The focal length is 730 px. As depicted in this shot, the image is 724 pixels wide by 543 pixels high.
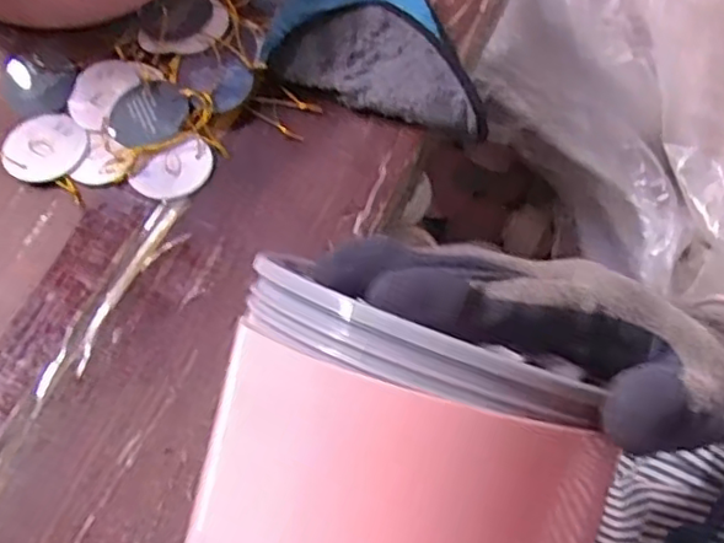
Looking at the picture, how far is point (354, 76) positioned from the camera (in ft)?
1.608

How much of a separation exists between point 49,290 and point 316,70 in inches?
8.61

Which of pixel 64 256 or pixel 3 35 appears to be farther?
pixel 3 35

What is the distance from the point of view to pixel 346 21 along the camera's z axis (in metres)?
0.504

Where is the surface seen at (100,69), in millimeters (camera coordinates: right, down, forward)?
(-176, -136, 495)

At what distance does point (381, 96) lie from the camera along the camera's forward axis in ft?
1.586

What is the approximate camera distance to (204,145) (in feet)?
1.568

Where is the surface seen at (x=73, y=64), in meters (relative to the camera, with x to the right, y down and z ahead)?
(-0.197, -0.142, 0.505)

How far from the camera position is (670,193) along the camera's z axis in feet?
2.039

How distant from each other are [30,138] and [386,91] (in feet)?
0.763

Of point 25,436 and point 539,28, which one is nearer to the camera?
point 25,436

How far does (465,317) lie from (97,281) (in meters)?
0.292

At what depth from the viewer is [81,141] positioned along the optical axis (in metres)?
0.479

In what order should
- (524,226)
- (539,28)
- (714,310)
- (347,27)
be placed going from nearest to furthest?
1. (714,310)
2. (347,27)
3. (539,28)
4. (524,226)

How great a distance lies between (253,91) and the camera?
19.36 inches

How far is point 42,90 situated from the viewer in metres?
0.496

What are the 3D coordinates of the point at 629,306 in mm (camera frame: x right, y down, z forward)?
(95, 12, 255)

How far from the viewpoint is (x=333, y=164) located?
1.560 ft

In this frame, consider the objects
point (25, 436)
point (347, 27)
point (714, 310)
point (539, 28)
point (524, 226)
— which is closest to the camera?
point (714, 310)

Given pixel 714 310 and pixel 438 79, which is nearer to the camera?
pixel 714 310

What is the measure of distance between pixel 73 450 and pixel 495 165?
567mm

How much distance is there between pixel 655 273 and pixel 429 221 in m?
0.304

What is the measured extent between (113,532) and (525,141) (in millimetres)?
488
